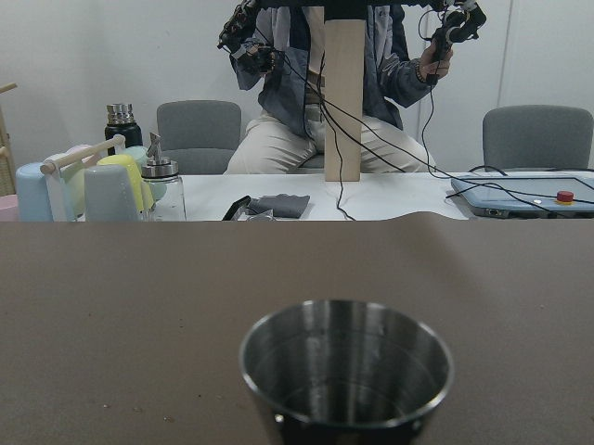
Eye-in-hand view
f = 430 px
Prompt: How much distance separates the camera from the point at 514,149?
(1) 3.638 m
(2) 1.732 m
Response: 2

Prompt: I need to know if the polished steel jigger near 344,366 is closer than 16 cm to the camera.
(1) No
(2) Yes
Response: 1

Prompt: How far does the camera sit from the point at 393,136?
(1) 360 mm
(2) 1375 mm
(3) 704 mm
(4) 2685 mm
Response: 2

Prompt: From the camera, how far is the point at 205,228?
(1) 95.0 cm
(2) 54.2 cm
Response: 2

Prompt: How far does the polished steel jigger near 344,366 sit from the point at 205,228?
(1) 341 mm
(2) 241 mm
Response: 1

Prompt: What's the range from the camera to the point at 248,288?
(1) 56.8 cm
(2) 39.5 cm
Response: 2

